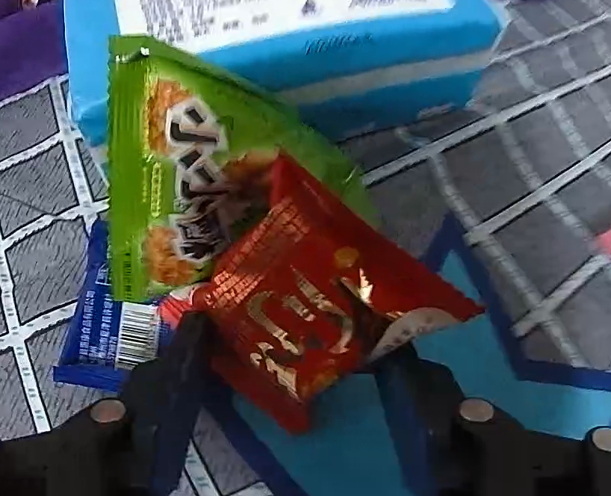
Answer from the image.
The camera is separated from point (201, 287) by 11.0 cm.
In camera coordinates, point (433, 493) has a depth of 6.6 cm.
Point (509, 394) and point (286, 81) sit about 12.6 cm from each other.
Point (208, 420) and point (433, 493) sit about 8.2 cm from each other.
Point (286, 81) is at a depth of 13.5 cm.
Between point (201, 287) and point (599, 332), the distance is 14.7 cm.
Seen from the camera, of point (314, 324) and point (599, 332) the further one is point (599, 332).
